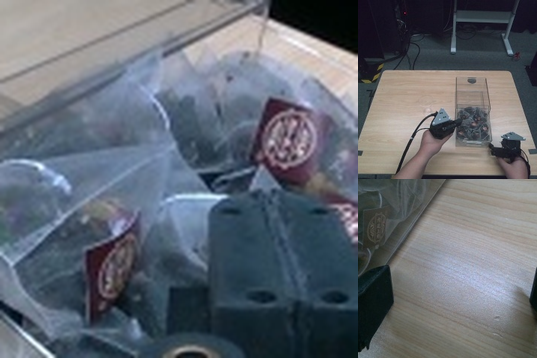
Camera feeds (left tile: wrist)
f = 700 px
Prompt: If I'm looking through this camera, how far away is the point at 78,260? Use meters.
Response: Approx. 0.148 m

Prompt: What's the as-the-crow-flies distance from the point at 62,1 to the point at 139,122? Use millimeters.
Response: Approx. 135 mm

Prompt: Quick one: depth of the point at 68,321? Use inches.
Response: Approx. 5.6 in

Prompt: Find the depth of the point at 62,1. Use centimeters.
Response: Approx. 29.6 cm

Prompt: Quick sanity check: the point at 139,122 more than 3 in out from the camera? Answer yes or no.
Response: Yes

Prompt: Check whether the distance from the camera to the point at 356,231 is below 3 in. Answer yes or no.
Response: No

